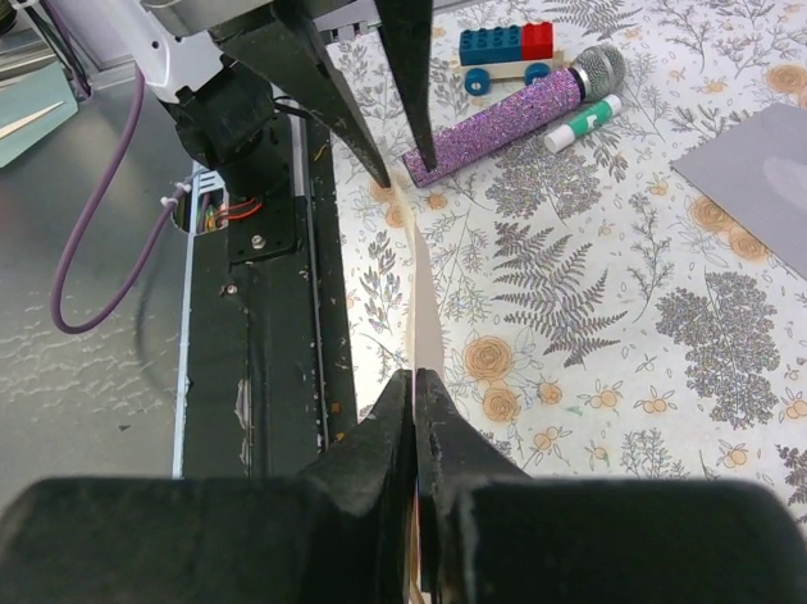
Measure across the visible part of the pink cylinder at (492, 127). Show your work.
True size ≈ 18.5 cm
Edge pixels: (409, 171), (578, 83)
Apparent size = √((578 - 409)² + (171 - 83)²) = 191 px
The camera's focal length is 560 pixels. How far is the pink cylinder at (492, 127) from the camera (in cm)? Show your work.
Distance from the camera = focal length × true size / apparent size = 560 × 18.5 / 191 = 54.2 cm
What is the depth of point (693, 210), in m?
0.486
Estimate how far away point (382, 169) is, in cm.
25.7
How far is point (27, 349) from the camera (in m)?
0.549
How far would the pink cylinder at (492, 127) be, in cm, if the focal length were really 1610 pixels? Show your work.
Distance from the camera = focal length × true size / apparent size = 1610 × 18.5 / 191 = 155.9 cm
